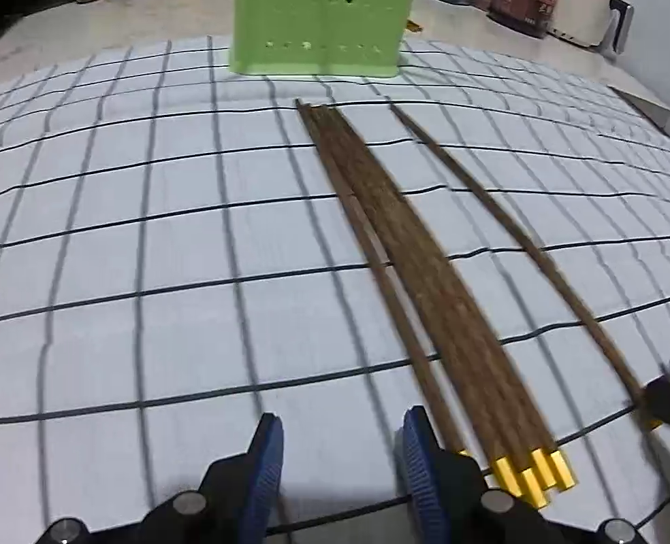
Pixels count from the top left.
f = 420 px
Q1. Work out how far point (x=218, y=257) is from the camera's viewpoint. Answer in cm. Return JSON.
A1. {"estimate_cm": 17.3}

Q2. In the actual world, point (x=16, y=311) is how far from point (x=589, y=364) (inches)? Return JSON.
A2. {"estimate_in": 9.9}

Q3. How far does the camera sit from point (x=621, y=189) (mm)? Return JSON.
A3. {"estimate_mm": 277}

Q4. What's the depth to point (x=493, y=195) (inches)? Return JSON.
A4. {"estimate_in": 9.1}

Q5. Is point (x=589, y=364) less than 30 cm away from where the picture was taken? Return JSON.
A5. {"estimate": true}

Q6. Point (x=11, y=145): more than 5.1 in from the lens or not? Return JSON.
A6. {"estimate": true}

